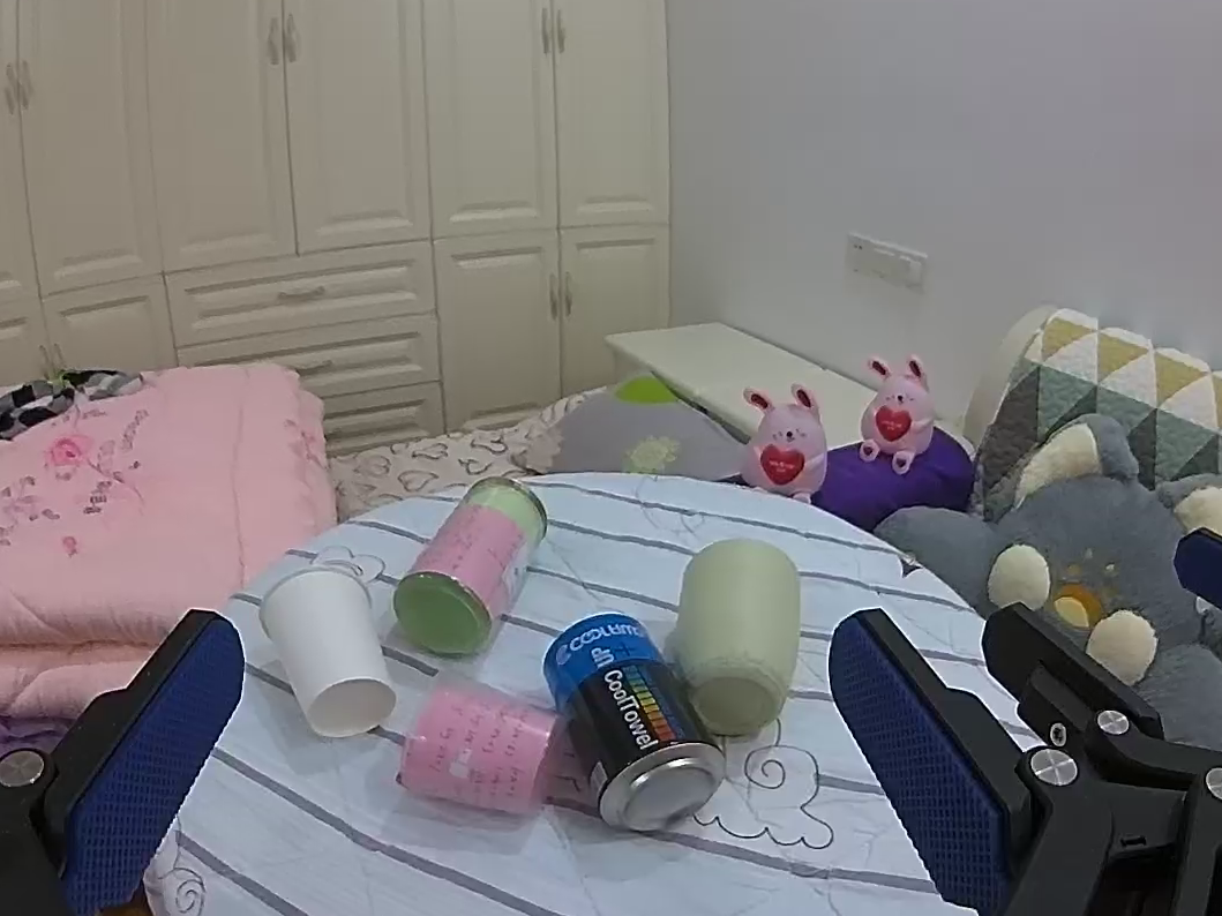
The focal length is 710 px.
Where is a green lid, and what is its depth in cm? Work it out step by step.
Location: (434, 607)
Edge pixels: (395, 592), (487, 638)
Apparent span = √((487 − 395)² + (638 − 592)²) = 103 px
Actual span ≈ 6.4 cm
Distance = focal length × actual span / apparent span = 710 × 6.4 / 103 = 44.1 cm
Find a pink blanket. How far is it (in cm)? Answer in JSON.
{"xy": [17, 576], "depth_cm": 73.0}
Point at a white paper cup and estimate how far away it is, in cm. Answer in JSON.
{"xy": [319, 612], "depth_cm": 38.6}
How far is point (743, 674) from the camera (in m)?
0.343
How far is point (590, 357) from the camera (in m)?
2.329
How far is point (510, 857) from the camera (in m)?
0.292
